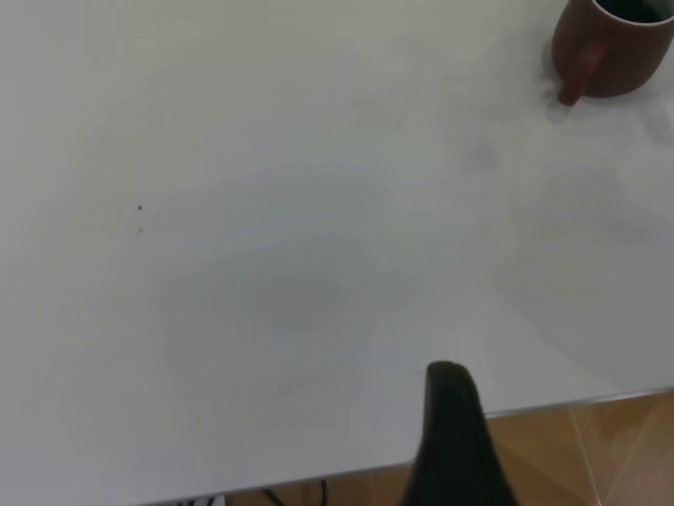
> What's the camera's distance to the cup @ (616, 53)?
522 millimetres
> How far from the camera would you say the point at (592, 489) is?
1425 millimetres
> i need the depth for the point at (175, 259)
519 millimetres
